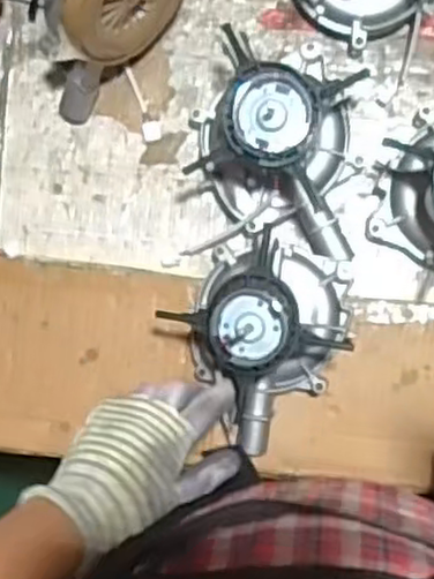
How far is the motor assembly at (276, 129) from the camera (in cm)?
56.2
